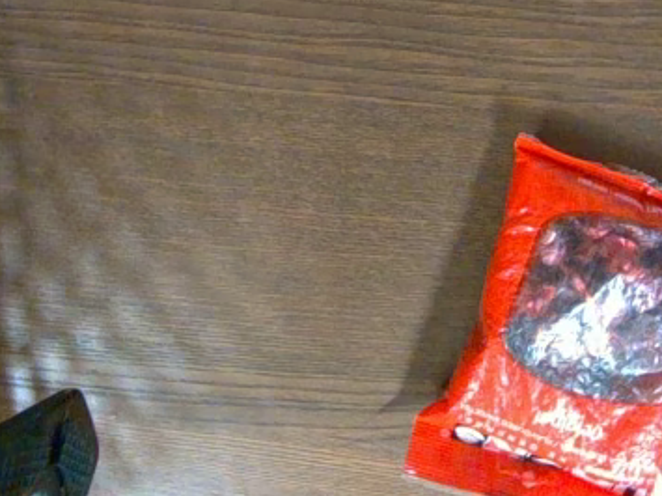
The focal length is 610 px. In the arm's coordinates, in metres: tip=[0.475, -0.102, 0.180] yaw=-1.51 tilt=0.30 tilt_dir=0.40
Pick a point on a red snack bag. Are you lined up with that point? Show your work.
Red snack bag: at (623, 254)
Going straight down, the gripper lands at: (436, 209)
Offset right in the image ≈ 0.077 m
Offset up in the image ≈ -0.012 m
Image right, in the arm's axes = (cos(yaw), sin(yaw)) = (cos(-1.51), sin(-1.51)) = (0.061, -0.998)
Image up, in the arm's axes = (-sin(yaw), cos(yaw)) = (0.998, 0.061)
Move = offset right * image right + offset up * image up = 0.077 * (0.061, -0.998) + (-0.012) * (0.998, 0.061) = (-0.007, -0.078) m
Goal = tip + move = (0.475, -0.102) + (-0.007, -0.078) = (0.468, -0.180) m
Distance to move = sqrt((-0.007)^2 + (-0.078)^2) = 0.078 m
Lined up (within 0.02 m)? 0.078 >= 0.02, so no
